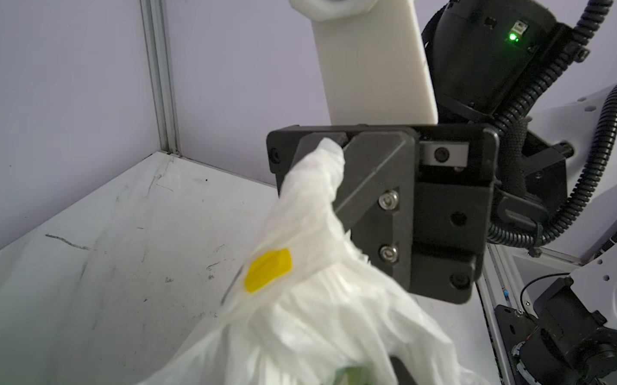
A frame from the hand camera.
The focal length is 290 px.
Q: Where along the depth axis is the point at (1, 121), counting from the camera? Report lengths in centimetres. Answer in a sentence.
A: Relative to the camera, the point at (1, 121) sits at a depth of 41.6 cm.
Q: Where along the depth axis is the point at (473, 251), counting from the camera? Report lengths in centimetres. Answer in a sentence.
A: Relative to the camera, the point at (473, 251) sits at a depth of 11.5 cm.
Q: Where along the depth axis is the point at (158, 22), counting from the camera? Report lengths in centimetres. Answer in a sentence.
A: Relative to the camera, the point at (158, 22) sits at a depth of 59.3 cm.
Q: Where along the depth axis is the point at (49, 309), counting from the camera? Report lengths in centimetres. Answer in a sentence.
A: Relative to the camera, the point at (49, 309) sits at a depth of 36.7 cm.
